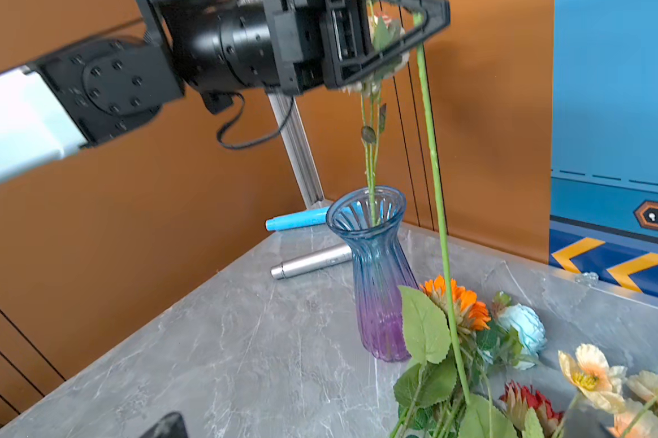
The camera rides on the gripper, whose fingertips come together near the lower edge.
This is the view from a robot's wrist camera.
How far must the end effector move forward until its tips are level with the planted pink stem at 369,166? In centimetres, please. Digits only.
41.5
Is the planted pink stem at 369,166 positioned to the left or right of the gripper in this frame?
left
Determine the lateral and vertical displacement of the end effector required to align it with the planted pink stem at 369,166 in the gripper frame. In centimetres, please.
left: 1.2 / down: 8.3
